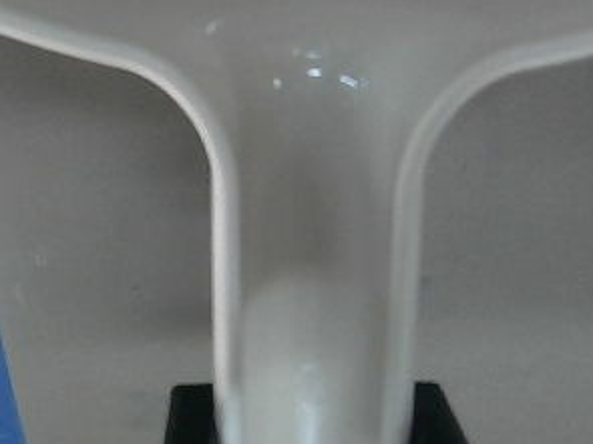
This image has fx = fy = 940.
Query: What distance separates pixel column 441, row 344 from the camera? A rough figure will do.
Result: 0.25 metres
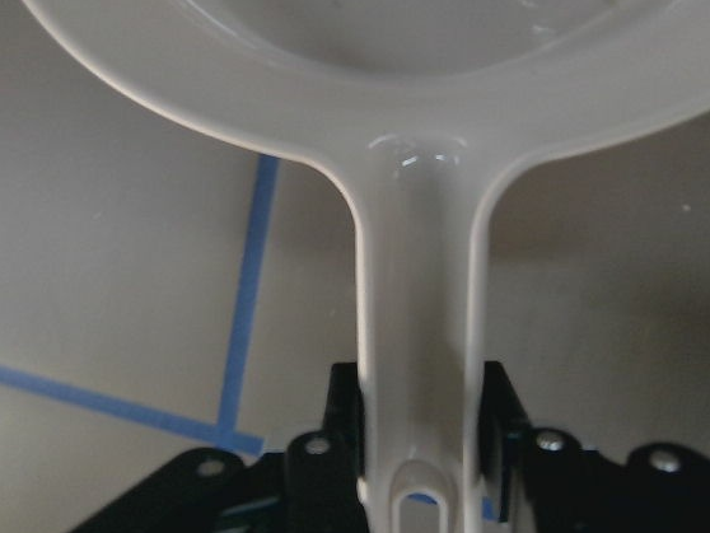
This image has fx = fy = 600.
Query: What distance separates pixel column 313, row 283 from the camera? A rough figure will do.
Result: 0.28 metres
